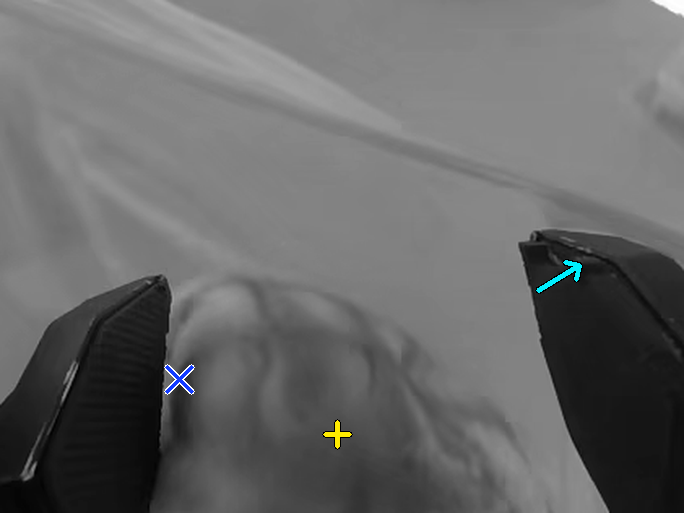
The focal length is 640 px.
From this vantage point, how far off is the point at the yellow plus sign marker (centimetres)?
I'd estimate 9.0 cm.

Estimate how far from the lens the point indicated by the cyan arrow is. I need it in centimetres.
Looks like 8.3 cm.

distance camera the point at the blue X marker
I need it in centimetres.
Around 9.3 cm.

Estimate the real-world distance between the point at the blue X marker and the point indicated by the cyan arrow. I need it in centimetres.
Best guess: 5.7 cm.

